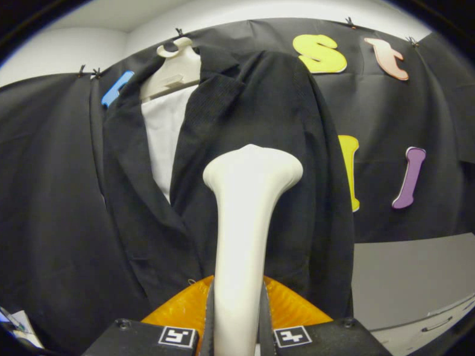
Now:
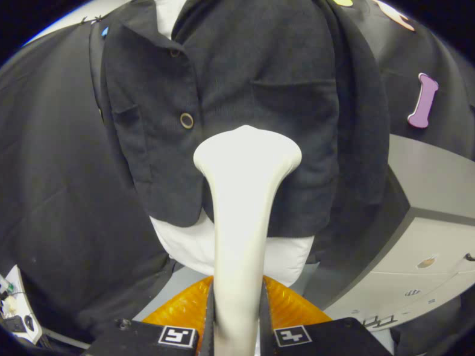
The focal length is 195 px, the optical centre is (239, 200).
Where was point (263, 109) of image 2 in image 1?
hidden
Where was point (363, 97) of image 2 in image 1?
[334, 258]
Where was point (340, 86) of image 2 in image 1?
[315, 252]
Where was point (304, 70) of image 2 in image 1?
[283, 259]
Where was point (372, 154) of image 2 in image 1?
[336, 296]
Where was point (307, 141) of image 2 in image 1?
hidden
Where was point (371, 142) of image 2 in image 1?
[335, 289]
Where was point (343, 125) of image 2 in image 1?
[315, 277]
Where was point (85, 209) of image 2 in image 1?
[91, 284]
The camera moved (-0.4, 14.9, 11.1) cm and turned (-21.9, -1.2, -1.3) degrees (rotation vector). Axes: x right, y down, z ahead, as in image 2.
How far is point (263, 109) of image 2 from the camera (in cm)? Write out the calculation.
Match in image 1: hidden, so can't triangulate
Estimated depth ≈ 18.8 cm
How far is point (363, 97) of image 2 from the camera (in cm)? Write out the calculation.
Match in image 1: (334, 258)
Lens distortion: too large to triangulate
Estimated depth ≈ 17.0 cm
